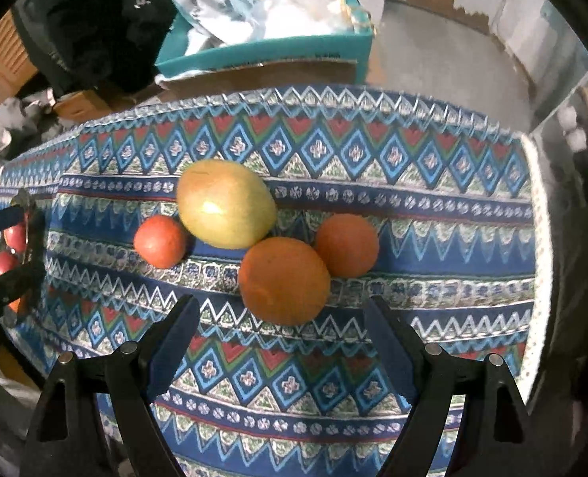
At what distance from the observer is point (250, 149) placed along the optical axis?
208mm

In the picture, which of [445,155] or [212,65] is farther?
[212,65]

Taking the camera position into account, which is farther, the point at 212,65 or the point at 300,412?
the point at 212,65

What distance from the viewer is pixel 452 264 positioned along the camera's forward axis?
183 millimetres

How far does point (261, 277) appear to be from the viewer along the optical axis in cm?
15.0

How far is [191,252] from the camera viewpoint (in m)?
0.209

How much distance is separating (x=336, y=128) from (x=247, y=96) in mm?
90

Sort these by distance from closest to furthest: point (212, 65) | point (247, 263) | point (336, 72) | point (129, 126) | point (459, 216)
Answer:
point (247, 263)
point (459, 216)
point (129, 126)
point (212, 65)
point (336, 72)

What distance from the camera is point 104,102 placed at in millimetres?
559

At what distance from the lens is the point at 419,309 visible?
0.180 meters

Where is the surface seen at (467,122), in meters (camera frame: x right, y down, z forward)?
(0.178, -0.116, 0.181)

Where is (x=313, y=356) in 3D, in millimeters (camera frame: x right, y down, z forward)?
(17, 97, 184)

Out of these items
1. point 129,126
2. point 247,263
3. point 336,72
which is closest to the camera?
point 247,263

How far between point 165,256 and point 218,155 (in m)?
0.105

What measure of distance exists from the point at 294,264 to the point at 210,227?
0.200ft

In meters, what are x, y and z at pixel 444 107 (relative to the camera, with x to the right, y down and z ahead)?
(0.154, -0.130, 0.187)

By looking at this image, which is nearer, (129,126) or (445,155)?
(445,155)

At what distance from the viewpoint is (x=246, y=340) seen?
0.627 feet

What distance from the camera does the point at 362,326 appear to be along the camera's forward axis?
18.6 centimetres

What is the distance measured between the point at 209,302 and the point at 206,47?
43.0 cm

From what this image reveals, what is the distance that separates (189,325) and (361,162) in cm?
18.4

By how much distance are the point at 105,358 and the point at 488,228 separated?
0.927ft

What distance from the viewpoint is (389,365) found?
0.081 meters
